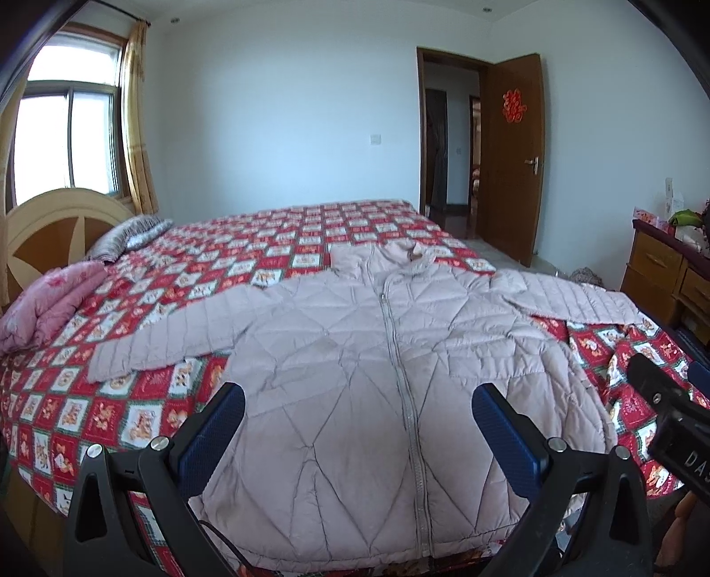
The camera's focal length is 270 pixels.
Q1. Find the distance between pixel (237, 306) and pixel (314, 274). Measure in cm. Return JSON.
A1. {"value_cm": 19.5}

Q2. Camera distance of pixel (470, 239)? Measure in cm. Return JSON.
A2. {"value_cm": 282.3}

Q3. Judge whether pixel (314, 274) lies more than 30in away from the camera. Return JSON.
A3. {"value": false}

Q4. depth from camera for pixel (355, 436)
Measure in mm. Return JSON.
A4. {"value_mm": 255}

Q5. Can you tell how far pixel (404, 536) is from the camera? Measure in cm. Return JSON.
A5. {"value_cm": 18.3}

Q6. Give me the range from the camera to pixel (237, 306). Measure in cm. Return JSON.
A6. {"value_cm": 48.2}

